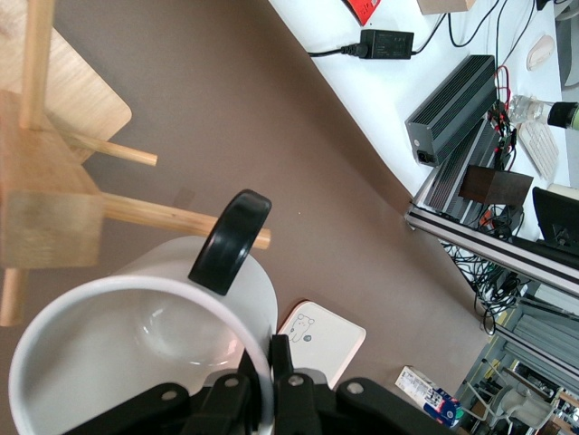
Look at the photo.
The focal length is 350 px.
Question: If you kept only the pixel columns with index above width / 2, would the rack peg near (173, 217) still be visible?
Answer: No.

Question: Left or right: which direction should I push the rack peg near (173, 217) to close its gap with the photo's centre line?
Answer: Right.

